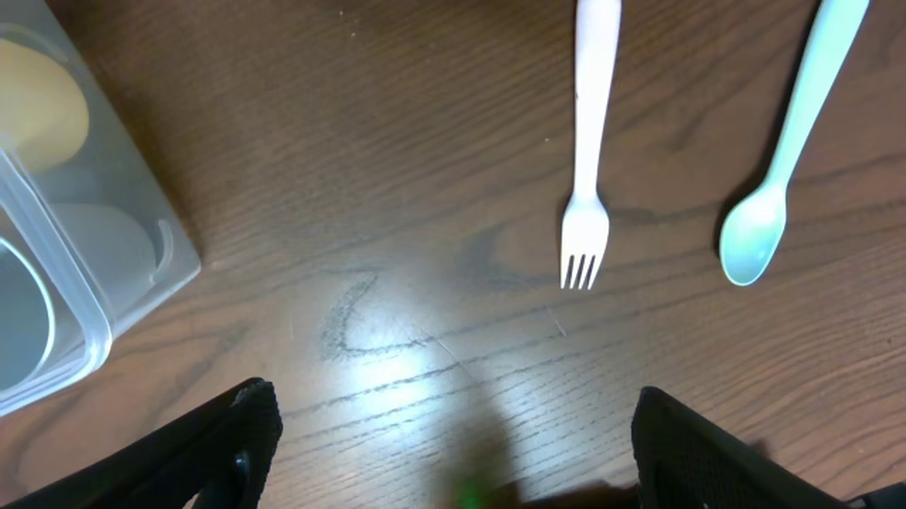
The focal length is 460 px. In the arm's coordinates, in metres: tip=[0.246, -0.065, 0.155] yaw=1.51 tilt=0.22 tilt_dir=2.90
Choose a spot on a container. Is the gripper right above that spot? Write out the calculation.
Container: at (99, 256)
Going straight down, the gripper lands at: (438, 250)
Error right in the image ≈ -0.139 m
Error up in the image ≈ 0.012 m
Image right, in the arm's axes = (cos(yaw), sin(yaw)) = (cos(1.51), sin(1.51)) = (0.061, 0.998)
Image up, in the arm's axes = (-sin(yaw), cos(yaw)) = (-0.998, 0.061)
Move = error right × image right + error up × image up = -0.139 × (0.061, 0.998) + 0.012 × (-0.998, 0.061) = (-0.020, -0.138) m
Target = tip + move = (0.246, -0.065) + (-0.020, -0.138) = (0.226, -0.203) m
Length of the move = √((-0.020)² + (-0.138)²) = 0.139 m
Lined up (within 0.02 m)? 0.139 ≥ 0.02, so no
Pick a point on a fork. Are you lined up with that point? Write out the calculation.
Fork: at (586, 221)
Going straight down, the gripper lands at: (438, 250)
Error right in the image ≈ 0.079 m
Error up in the image ≈ 0.019 m
Image right, in the arm's axes = (cos(yaw), sin(yaw)) = (cos(1.51), sin(1.51)) = (0.061, 0.998)
Image up, in the arm's axes = (-sin(yaw), cos(yaw)) = (-0.998, 0.061)
Move = error right × image right + error up × image up = 0.079 × (0.061, 0.998) + 0.019 × (-0.998, 0.061) = (-0.014, 0.080) m
Target = tip + move = (0.246, -0.065) + (-0.014, 0.080) = (0.232, 0.015) m
Length of the move = √((-0.014)² + 0.080²) = 0.081 m
Lined up (within 0.02 m)? 0.081 ≥ 0.02, so no
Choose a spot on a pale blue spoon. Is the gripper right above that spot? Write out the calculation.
Pale blue spoon: at (756, 218)
Going straight down, the gripper lands at: (438, 250)
Error right in the image ≈ 0.172 m
Error up in the image ≈ 0.020 m
Image right, in the arm's axes = (cos(yaw), sin(yaw)) = (cos(1.51), sin(1.51)) = (0.061, 0.998)
Image up, in the arm's axes = (-sin(yaw), cos(yaw)) = (-0.998, 0.061)
Move = error right × image right + error up × image up = 0.172 × (0.061, 0.998) + 0.020 × (-0.998, 0.061) = (-0.009, 0.173) m
Target = tip + move = (0.246, -0.065) + (-0.009, 0.173) = (0.237, 0.108) m
Length of the move = √((-0.009)² + 0.173²) = 0.173 m
Lined up (within 0.02 m)? 0.173 ≥ 0.02, so no
